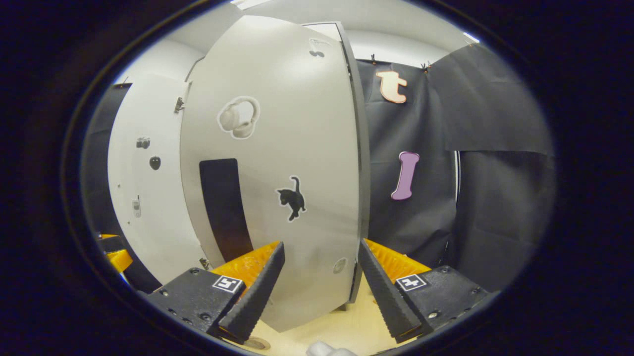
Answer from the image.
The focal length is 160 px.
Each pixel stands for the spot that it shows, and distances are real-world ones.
I want to know how far the point at 385,91 is from the point at 257,272. Use a full sentence.
distance from the point at 385,91 to the point at 257,272 is roughly 971 mm
what is distance of the point at 257,272 to the camera
Use a full sentence.
The point at 257,272 sits 86 mm from the camera.
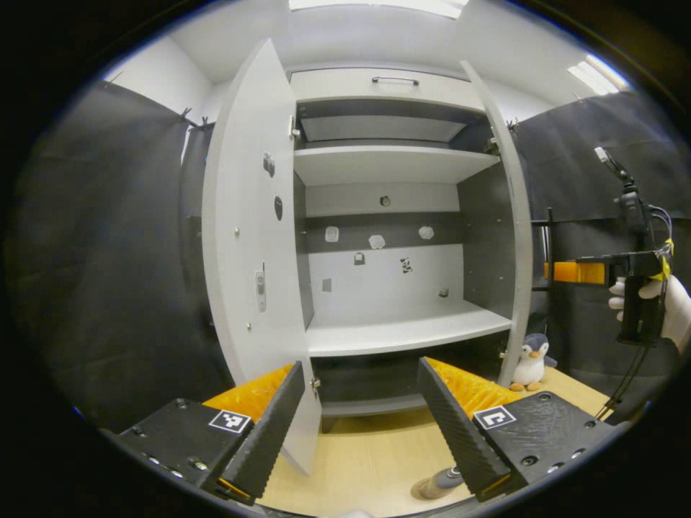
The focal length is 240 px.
I want to know how far the penguin plush at 530,364 is from the grey cabinet at 399,333. Use a full sentence.
distance from the penguin plush at 530,364 to the grey cabinet at 399,333 is roughly 516 mm
what is distance of the grey cabinet at 399,333 to the camera
Use a full sentence.
The grey cabinet at 399,333 sits 462 mm from the camera.
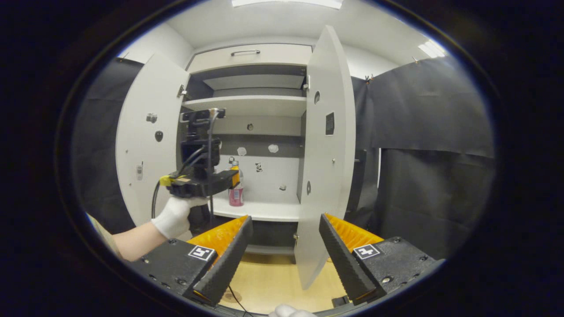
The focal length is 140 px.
I want to know how far the point at 374,240 is from the point at 271,145. Use a full sentence.
distance from the point at 374,240 to the point at 271,145 is roughly 626 mm
what is distance of the point at 261,201 to the camera
Use a full sentence.
The point at 261,201 sits 579 mm from the camera.
